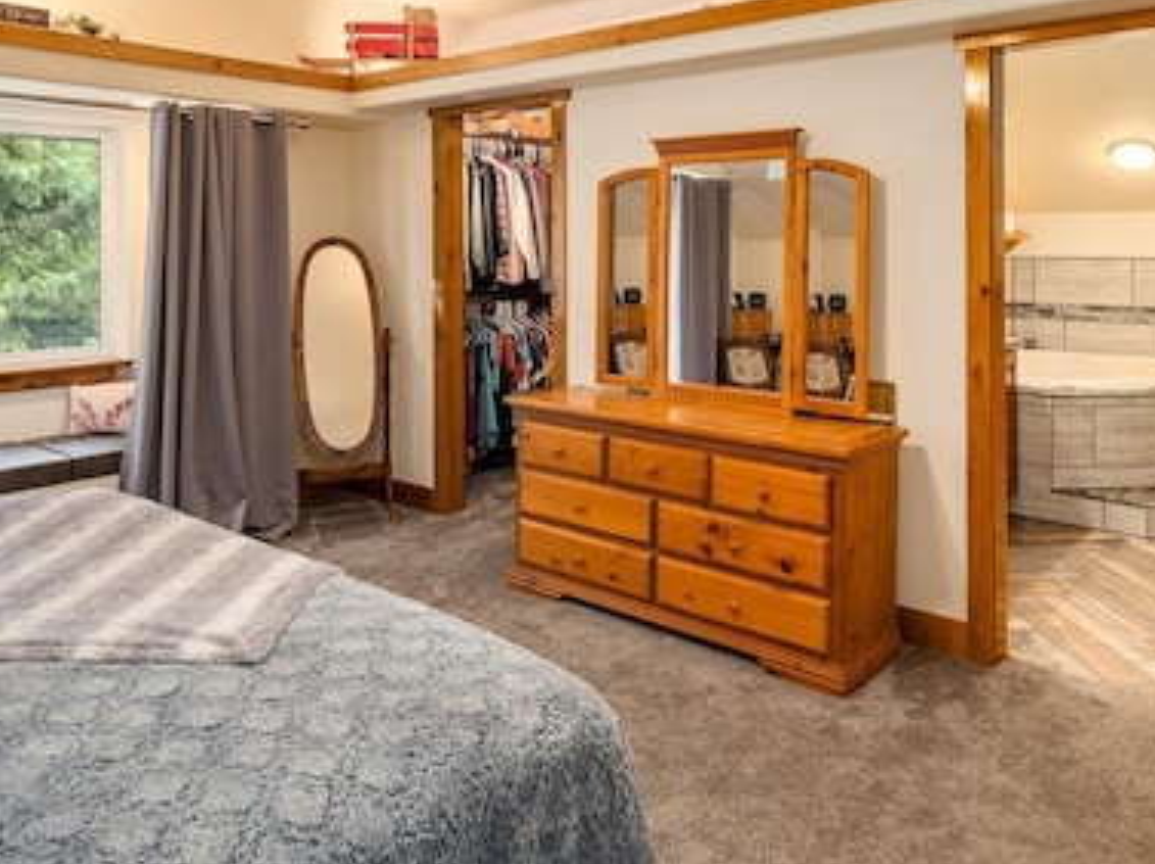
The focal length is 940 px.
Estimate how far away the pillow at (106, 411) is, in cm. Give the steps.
Endpoints: (67, 408), (133, 408)
True size ≈ 30.0 cm
Size in the image = 133 - 67 = 66 px
Depth = focal length · true size / size in the image = 940 · 30.0 / 66 = 427.3 cm
